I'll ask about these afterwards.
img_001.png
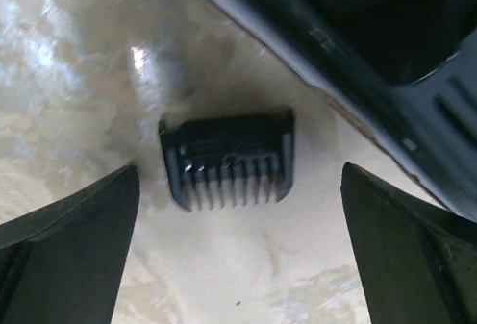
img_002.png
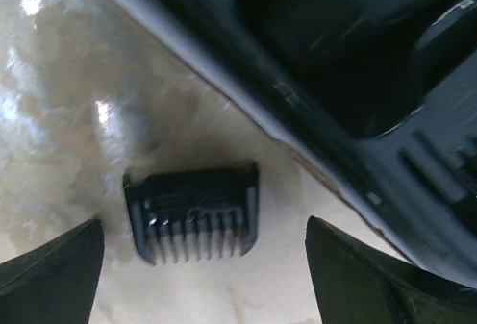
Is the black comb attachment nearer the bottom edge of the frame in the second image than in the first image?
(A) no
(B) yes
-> (B)
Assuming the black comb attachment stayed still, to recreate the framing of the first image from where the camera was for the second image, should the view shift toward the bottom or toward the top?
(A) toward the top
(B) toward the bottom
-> (B)
